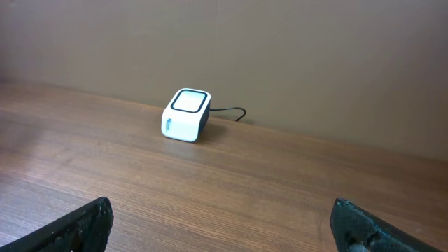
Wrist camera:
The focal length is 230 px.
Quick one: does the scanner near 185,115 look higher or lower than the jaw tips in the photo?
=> higher
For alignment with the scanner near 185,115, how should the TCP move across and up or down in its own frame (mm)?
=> 83 millimeters left, 119 millimeters down
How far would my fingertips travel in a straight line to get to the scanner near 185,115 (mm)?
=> roughly 421 millimeters
